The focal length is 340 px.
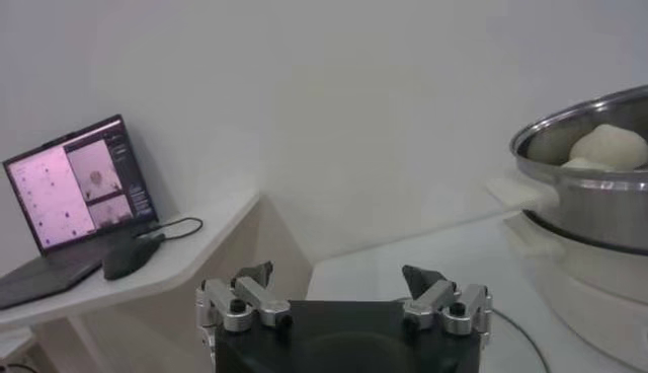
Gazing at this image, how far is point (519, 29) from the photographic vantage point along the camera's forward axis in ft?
1.959

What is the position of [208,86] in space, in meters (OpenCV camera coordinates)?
(-0.248, -0.225, 0.712)

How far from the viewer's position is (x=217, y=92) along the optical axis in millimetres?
713

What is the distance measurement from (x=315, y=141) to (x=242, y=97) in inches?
7.10

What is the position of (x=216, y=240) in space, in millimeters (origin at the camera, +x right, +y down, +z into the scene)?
(-172, 77, 531)

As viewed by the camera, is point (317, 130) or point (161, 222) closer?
point (317, 130)

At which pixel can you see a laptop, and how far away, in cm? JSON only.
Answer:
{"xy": [77, 199], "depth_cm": 78.1}

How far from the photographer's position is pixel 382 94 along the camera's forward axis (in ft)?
2.177

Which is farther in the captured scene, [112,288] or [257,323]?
[112,288]

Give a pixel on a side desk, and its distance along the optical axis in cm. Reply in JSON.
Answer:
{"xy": [151, 266], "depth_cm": 49.8}

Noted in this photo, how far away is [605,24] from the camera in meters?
0.574

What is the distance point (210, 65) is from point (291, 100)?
188 mm

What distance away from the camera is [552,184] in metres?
0.316

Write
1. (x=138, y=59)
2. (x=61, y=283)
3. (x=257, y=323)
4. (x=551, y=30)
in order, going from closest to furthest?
1. (x=257, y=323)
2. (x=61, y=283)
3. (x=551, y=30)
4. (x=138, y=59)

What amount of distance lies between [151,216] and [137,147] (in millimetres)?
166

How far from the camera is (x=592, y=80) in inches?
23.70

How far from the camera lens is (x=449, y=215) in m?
0.705

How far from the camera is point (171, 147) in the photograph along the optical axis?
760mm

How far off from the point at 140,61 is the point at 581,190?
809 mm
